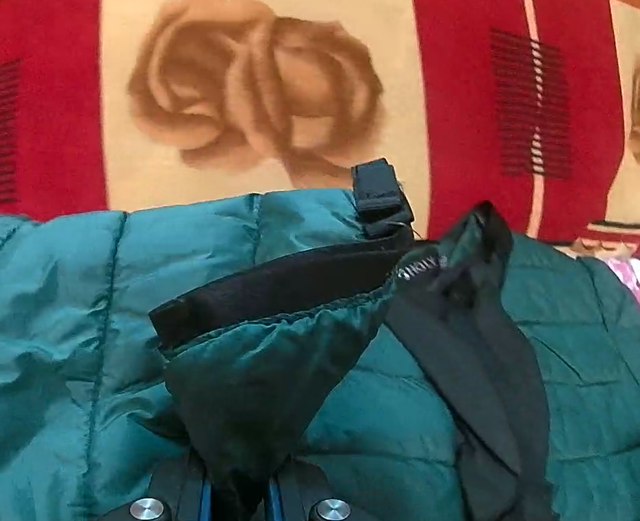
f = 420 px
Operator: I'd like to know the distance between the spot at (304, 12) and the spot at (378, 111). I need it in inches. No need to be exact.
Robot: ~4 inches
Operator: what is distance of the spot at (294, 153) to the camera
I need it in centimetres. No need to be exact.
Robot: ~33 centimetres
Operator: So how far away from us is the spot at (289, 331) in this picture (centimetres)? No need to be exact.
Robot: ~8 centimetres
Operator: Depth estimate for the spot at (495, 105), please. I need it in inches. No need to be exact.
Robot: ~14 inches
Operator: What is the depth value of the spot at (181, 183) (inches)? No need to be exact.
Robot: ~12 inches
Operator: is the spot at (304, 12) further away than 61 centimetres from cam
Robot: no
